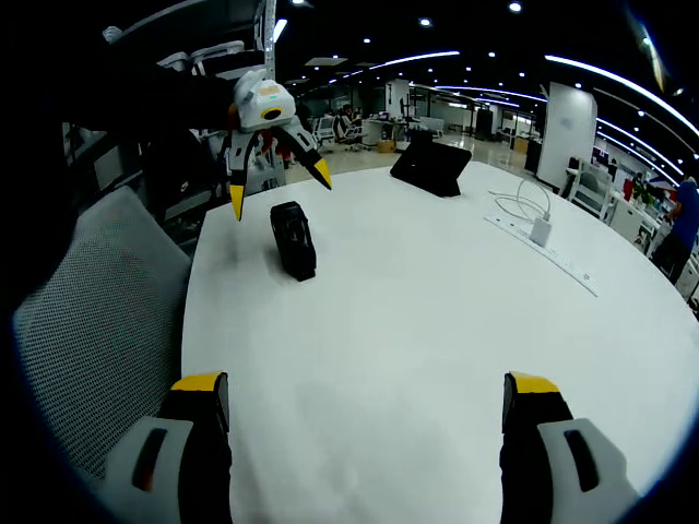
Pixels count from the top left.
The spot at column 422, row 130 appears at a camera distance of 450.0 cm.
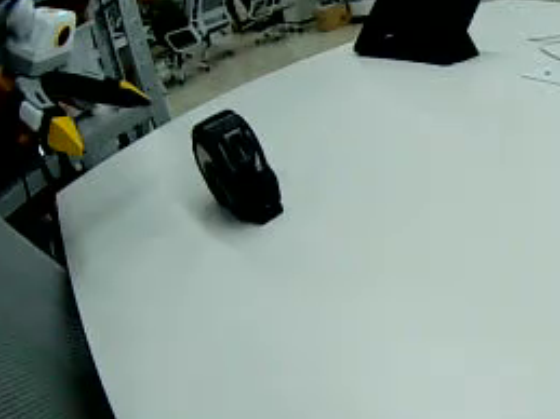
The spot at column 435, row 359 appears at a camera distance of 22.9 cm.
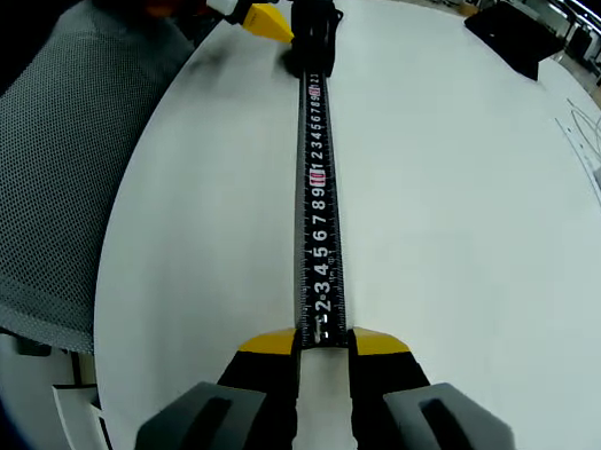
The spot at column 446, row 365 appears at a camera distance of 11.2 cm.
